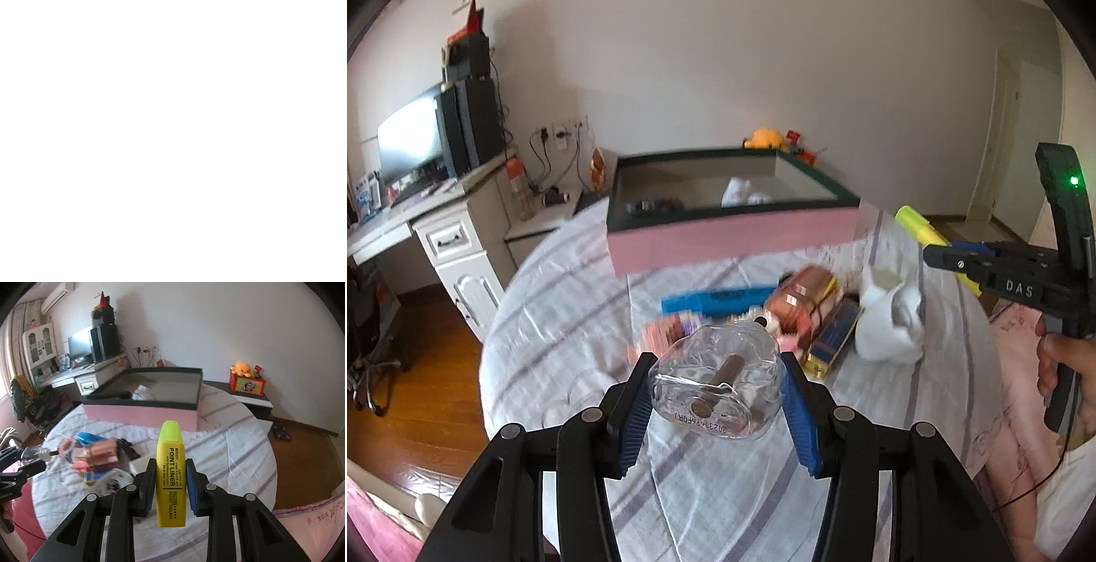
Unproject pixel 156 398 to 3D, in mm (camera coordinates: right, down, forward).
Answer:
(-33, -81, 340)

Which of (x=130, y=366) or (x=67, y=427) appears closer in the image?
(x=67, y=427)

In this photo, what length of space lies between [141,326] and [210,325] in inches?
26.03

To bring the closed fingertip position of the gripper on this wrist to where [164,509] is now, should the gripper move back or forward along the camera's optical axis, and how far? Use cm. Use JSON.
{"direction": "back", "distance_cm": 4.7}

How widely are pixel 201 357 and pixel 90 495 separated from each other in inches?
52.24

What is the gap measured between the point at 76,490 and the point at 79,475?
0.028 m

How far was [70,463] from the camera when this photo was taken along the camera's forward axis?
0.639 ft

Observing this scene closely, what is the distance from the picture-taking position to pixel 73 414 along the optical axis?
325 millimetres

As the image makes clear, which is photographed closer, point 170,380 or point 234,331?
point 170,380

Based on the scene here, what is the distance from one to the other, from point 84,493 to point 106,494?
0.070m

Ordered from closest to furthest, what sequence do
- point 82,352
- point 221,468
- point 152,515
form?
point 152,515, point 221,468, point 82,352

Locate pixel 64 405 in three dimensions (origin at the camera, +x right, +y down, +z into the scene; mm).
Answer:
(-1848, -423, 1750)

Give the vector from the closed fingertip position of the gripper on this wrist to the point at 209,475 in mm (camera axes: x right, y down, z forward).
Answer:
(53, 27, 41)

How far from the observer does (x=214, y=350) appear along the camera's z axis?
103.5cm

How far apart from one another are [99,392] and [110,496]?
0.339m

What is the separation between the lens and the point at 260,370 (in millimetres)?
1001

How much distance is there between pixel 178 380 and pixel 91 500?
0.416 meters

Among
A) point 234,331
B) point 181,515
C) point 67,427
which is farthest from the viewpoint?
point 234,331

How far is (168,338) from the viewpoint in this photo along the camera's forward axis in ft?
3.468

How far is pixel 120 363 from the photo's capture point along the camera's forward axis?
103.8 centimetres

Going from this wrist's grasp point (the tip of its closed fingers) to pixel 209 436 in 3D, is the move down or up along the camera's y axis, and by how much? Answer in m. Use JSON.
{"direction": "up", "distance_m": 0.025}

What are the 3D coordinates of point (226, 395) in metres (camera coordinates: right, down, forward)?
(0.160, -0.098, 0.346)

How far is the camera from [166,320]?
3.071 ft

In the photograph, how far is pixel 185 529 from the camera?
0.117 m

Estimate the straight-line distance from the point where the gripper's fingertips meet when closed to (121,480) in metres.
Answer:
0.060

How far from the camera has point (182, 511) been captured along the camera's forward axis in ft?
0.267

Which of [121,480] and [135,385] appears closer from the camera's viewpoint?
[121,480]
